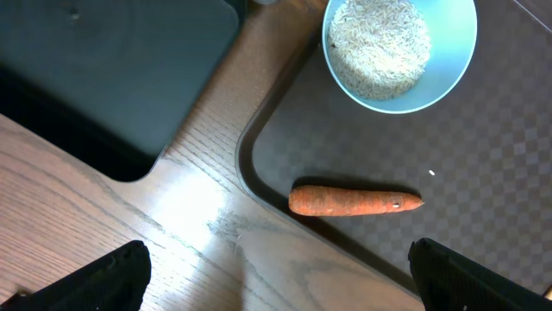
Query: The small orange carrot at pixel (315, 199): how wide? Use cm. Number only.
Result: 2.2
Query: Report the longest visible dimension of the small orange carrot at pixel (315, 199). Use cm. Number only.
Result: 13.1
